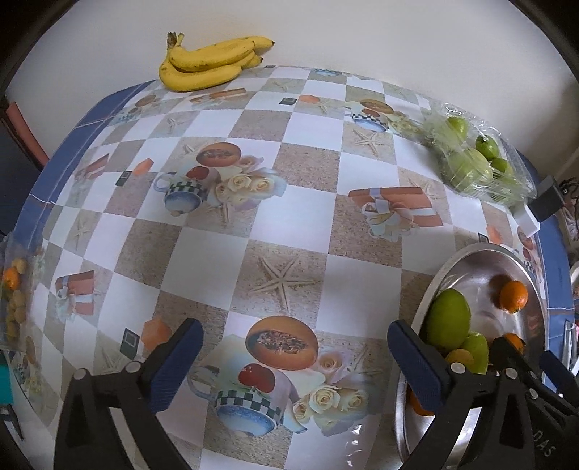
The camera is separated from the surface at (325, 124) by 9.5 inches.
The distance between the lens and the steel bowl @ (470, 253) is 5.9 inches.
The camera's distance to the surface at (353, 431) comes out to 5.0 inches.
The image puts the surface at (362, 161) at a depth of 8.6 inches.
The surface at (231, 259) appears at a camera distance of 7.0 inches.
